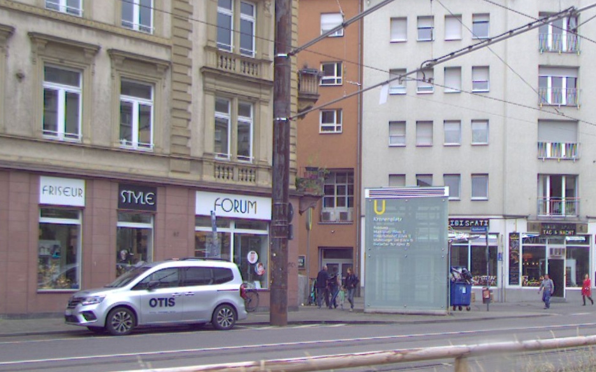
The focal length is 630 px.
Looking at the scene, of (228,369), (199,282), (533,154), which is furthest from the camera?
(533,154)

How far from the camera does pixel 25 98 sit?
61.2ft

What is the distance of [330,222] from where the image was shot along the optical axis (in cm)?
3684

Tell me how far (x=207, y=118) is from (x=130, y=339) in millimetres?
10621

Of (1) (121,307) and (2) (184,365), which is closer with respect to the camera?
(2) (184,365)

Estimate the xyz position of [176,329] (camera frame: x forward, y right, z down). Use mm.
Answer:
(14942, -2918, 3299)

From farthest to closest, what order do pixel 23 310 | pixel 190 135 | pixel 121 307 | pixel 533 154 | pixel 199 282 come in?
1. pixel 533 154
2. pixel 190 135
3. pixel 23 310
4. pixel 199 282
5. pixel 121 307

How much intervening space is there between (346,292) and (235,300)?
7.93 metres

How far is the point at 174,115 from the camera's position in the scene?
68.9 feet

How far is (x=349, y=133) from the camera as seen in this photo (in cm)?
3722

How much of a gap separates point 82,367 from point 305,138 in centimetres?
2970

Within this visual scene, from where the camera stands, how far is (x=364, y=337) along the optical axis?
42.8 ft

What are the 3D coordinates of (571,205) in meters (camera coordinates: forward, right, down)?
(35.28, 15.69, 1.08)

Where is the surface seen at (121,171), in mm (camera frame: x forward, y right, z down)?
(19612, -5366, -393)

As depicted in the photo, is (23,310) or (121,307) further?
(23,310)

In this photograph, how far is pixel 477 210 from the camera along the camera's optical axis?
115 feet

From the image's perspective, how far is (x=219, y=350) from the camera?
34.8 feet

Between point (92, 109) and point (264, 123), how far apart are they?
235 inches

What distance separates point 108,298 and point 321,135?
24.3 metres

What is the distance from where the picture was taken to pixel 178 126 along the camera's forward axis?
21.1 metres

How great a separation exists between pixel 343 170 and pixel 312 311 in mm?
17869

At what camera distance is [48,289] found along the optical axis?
721 inches

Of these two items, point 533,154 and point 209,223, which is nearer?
point 209,223
